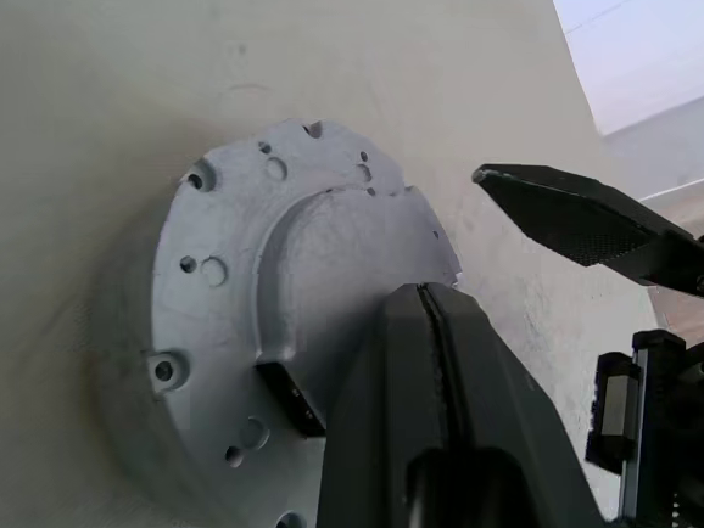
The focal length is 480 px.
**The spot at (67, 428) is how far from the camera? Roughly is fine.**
3 inches

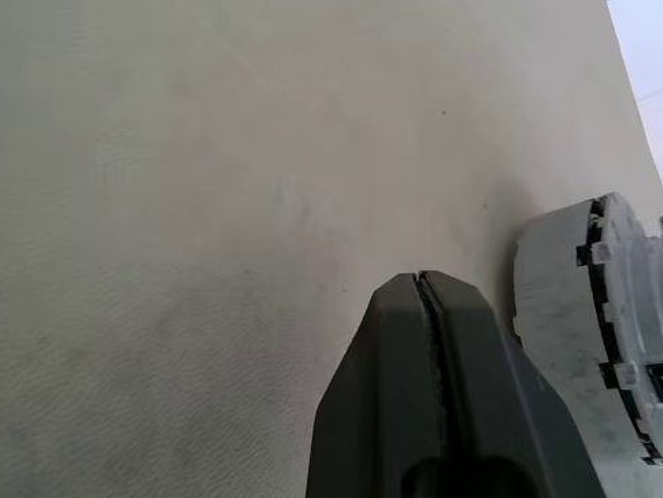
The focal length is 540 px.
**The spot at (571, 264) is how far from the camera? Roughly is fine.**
7 inches

